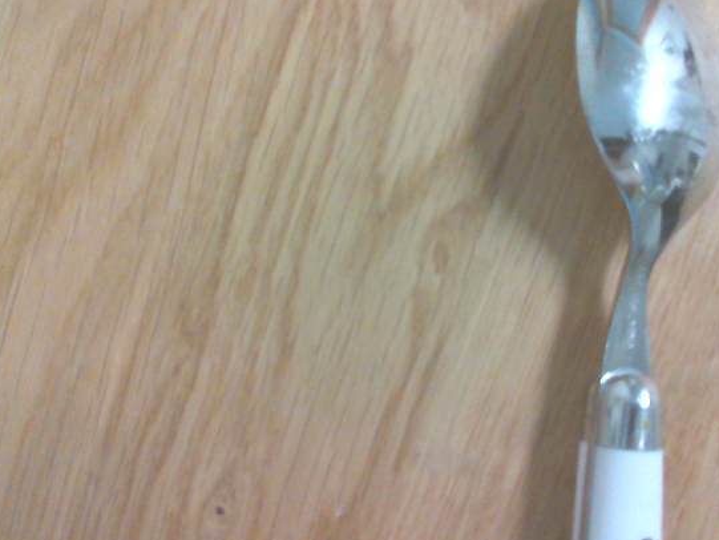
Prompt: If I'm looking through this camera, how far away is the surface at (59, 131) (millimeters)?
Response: 150 millimeters

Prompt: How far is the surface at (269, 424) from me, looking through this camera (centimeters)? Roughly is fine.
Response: 15 centimeters

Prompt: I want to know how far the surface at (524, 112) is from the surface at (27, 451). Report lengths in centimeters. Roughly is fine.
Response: 11 centimeters

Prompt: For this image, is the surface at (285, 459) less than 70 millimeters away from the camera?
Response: nope

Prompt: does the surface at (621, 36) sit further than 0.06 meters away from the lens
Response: yep

